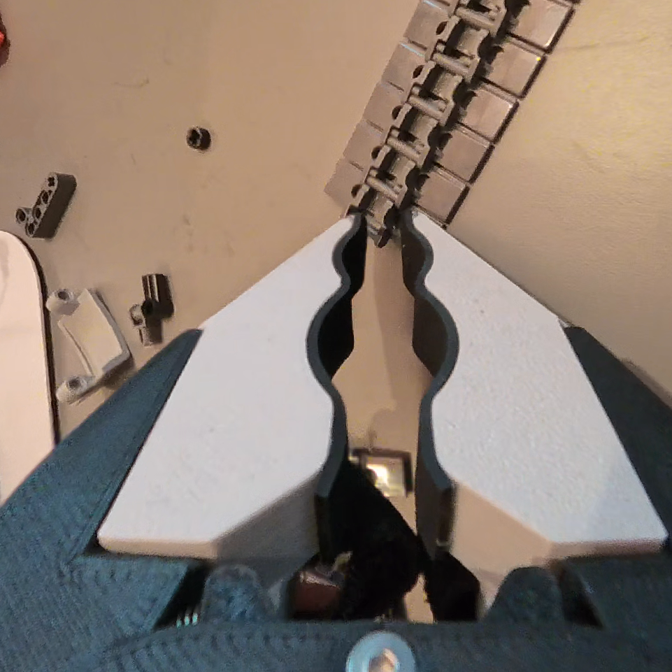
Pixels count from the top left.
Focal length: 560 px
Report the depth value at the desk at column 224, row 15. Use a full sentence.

From where the picture was taken, the desk at column 224, row 15 is about 180 millimetres away.

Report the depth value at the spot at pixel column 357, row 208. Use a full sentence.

From where the picture was taken, the spot at pixel column 357, row 208 is about 159 millimetres away.

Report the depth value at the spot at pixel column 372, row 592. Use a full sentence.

From where the picture was taken, the spot at pixel column 372, row 592 is about 170 millimetres away.

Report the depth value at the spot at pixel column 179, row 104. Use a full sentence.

From where the picture was taken, the spot at pixel column 179, row 104 is about 196 millimetres away.

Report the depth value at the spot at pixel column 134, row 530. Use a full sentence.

From where the picture was taken, the spot at pixel column 134, row 530 is about 70 millimetres away.

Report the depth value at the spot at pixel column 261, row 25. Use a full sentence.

From where the picture was taken, the spot at pixel column 261, row 25 is about 173 millimetres away.

